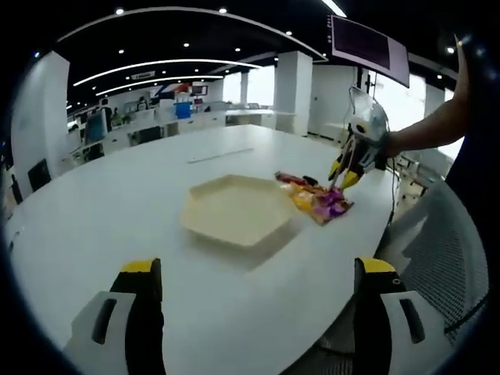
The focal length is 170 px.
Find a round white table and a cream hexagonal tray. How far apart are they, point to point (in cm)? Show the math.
Round white table: pixel (118, 211), depth ~ 29.1 cm
Cream hexagonal tray: pixel (238, 211), depth ~ 32.0 cm
Difference in the image plane ~ 29.6 cm
Depth difference = 32.0 - 29.1 = 2.9 cm
Total distance = sqrt(difference in the image plane**2 + depth difference**2) = sqrt(29.6**2 + 2.9**2) = 29.7 cm
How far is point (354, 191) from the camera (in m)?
0.420
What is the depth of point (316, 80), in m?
4.109
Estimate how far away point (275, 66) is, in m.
4.470
